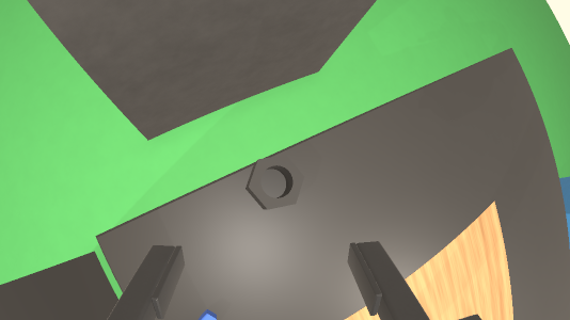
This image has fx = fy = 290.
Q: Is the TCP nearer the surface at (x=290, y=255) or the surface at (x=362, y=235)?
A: surface at (x=290, y=255)
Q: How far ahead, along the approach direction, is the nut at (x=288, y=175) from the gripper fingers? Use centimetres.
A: 12.0
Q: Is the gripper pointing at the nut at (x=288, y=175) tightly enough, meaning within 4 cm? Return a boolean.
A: true
